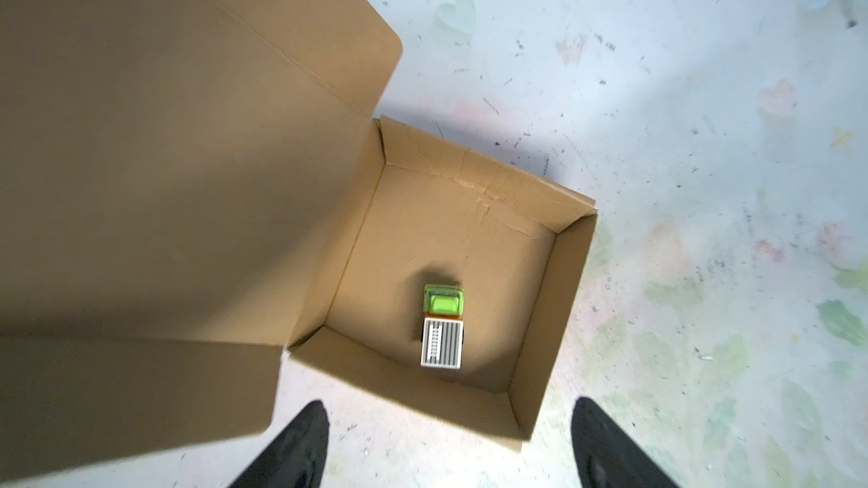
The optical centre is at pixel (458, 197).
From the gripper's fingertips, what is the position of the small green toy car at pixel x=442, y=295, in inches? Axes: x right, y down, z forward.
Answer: (-0.1, -0.2, 5.2)
